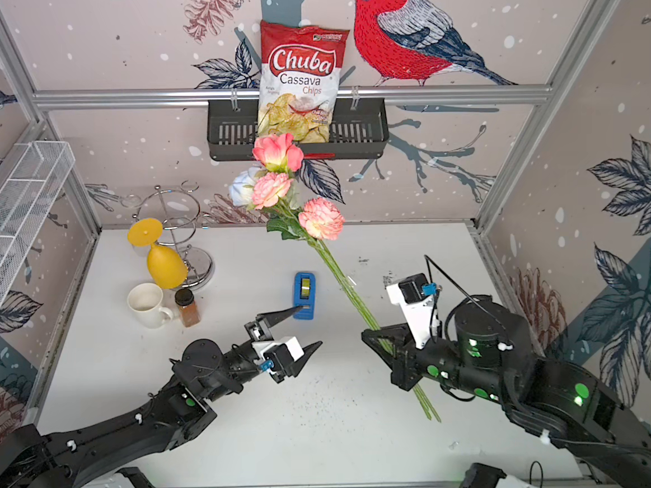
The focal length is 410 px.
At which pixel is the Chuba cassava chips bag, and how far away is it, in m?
(298, 85), 0.857 m
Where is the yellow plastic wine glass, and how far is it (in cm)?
(165, 267), 92.1 cm
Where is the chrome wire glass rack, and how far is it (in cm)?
(177, 210), 123.4 cm
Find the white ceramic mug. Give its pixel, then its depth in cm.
(145, 298), 98.9 cm
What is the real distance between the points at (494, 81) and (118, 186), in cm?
100.6
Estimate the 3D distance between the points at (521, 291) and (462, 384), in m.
0.746
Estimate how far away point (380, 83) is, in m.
0.960
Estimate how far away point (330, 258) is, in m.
0.646
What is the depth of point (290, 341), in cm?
57.9
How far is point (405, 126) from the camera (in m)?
1.043
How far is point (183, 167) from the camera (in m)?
1.134
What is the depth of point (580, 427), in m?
0.410
